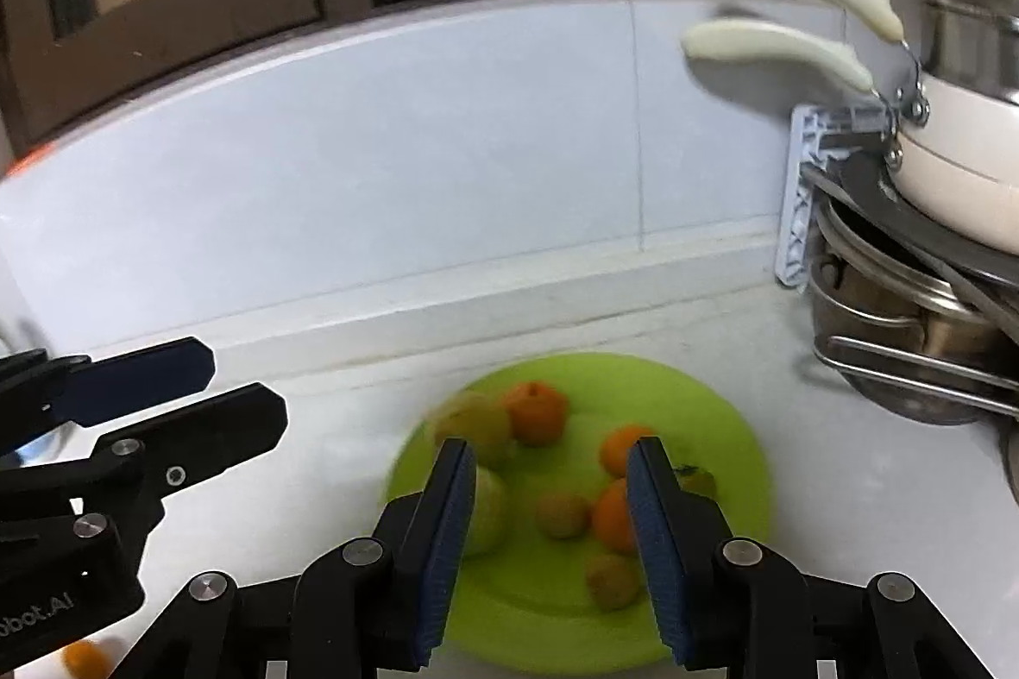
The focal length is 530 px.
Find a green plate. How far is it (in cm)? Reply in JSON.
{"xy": [525, 612], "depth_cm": 23.6}
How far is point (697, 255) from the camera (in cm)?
42.4
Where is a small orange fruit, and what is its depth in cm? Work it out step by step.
Location: (612, 456)
Edges: (604, 470), (639, 424)
Size in the image = √((639 - 604)² + (470 - 424)²) = 58 px
Real size ≈ 3.3 cm
Depth = focal length × real size / size in the image = 530 × 3.3 / 58 = 30.2 cm
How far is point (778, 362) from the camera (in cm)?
37.5
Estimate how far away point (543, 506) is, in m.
0.273
